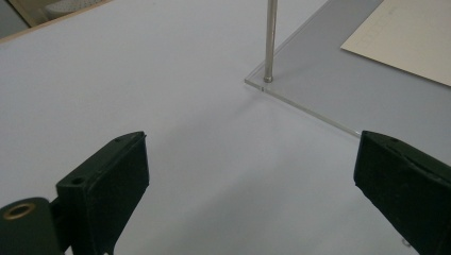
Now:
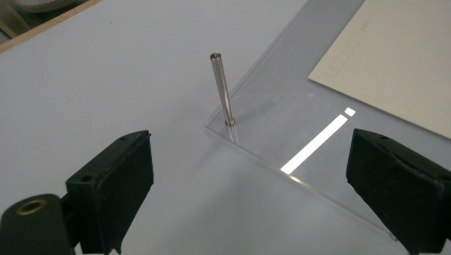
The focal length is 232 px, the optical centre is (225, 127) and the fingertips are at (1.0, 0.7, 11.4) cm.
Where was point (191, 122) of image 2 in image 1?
[232, 78]
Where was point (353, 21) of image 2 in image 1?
[381, 7]
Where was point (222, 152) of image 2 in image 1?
[261, 102]
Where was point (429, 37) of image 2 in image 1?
out of view
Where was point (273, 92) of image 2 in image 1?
[309, 58]
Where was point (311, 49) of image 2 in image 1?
[342, 27]
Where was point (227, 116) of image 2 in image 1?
[266, 72]
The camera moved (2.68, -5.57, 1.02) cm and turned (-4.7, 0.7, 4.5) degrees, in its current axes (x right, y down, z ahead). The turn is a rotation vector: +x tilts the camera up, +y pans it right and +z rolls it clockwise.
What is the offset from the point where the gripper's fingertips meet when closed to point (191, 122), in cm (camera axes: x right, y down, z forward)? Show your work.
In image 1: (232, 78)
Lens distortion: small
Corrected for the turn = (232, 78) rotated by (4.7, -0.7, -4.5) degrees = (225, 57)
Disparity in y = 57 − 122 = -65 px
Pixels from centre = 57 − 127 = -70 px
Depth = (focal length × move down − pixels from centre × move ahead) ÷ disparity = (232 × (-5.57) − (-70) × 1.02) ÷ (-65) = (-1292.24 − (-71.4)) ÷ (-65) = -1220.84 ÷ (-65) = 18.8 cm
Right of the camera = (x − centre x) × depth ÷ focal length = (191 − 225) × 18.8 ÷ 232 = -2.8 cm
Down from the camera = (y − centre y) × depth ÷ focal length = (122 − 127) × 18.8 ÷ 232 = -0.4 cm
Offset = (right, down, depth) − fingertips = (-2.8, -0.4, 18.8) − (1.0, 0.7, 11.4) = (-3.8, -1.1, 7.4) cm
Between the fingers? no
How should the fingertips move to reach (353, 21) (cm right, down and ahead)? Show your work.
In image 1: (381, 7)
Lens distortion: small
Corrected for the turn = (381, 7) rotated by (4.7, -0.7, -4.5) degrees = (374, -30)
Disparity in y = -30 − 21 = -51 px
Pixels from centre = -30 − 127 = -157 px
Depth = (focal length × move down − pixels from centre × move ahead) ÷ disparity = (232 × (-5.57) − (-157) × 1.02) ÷ (-51) = (-1292.24 − (-160.14)) ÷ (-51) = -1132.1 ÷ (-51) = 22.2 cm
Right of the camera ≈ 12.4 cm
Down from the camera ≈ -10.3 cm
Offset = (right, down, depth) − fingertips = (12.4, -10.3, 22.2) − (1.0, 0.7, 11.4) = (11.4, -11.0, 10.8) cm
Between the fingers? no
